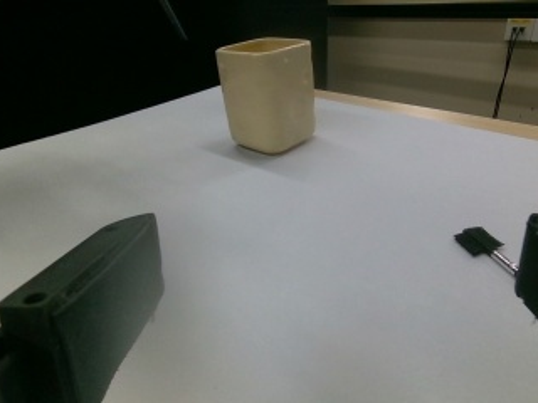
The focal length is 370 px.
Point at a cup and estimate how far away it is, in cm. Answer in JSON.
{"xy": [264, 64], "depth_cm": 35.2}
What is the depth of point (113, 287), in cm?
6.9
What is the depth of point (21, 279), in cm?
26.0
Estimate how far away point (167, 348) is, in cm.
20.2
